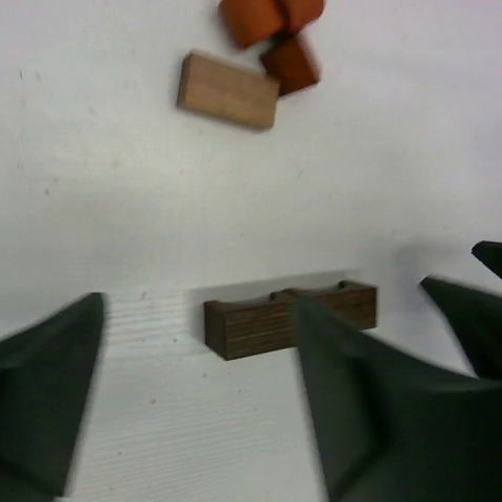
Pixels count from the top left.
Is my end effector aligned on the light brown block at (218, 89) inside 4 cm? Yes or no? yes
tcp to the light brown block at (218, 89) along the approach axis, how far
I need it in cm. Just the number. 14.9
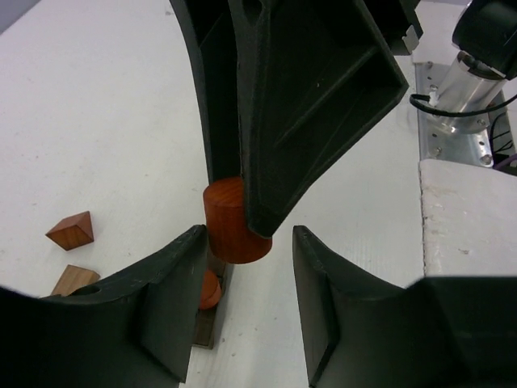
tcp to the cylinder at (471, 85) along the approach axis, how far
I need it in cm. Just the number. 29.4
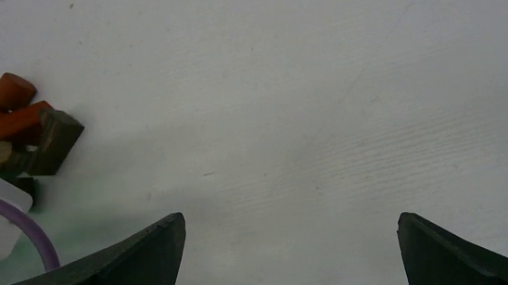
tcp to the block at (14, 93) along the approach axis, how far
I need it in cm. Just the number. 20.4
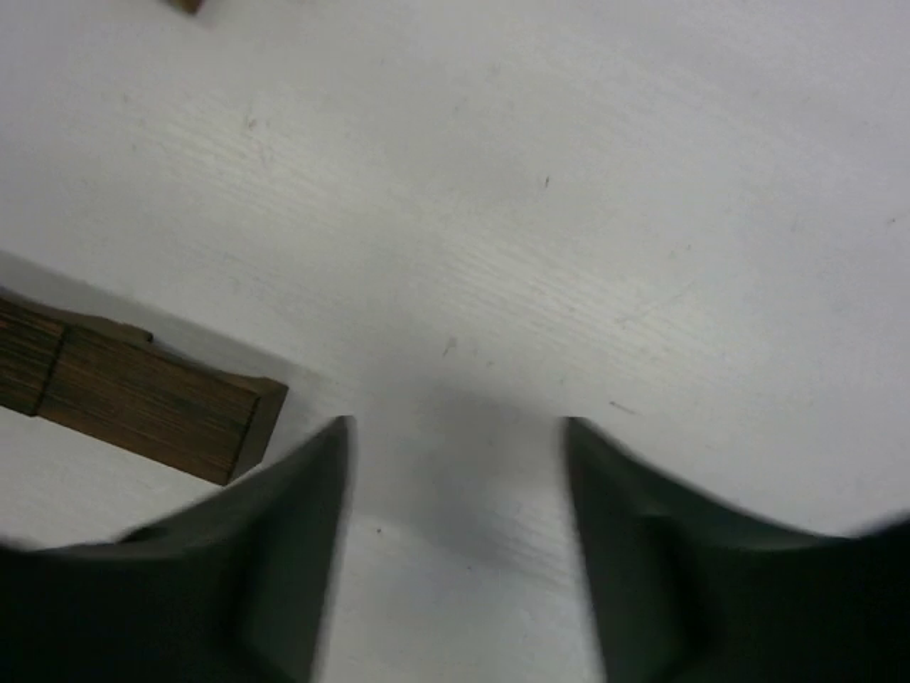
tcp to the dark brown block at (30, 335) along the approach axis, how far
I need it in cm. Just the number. 2.2
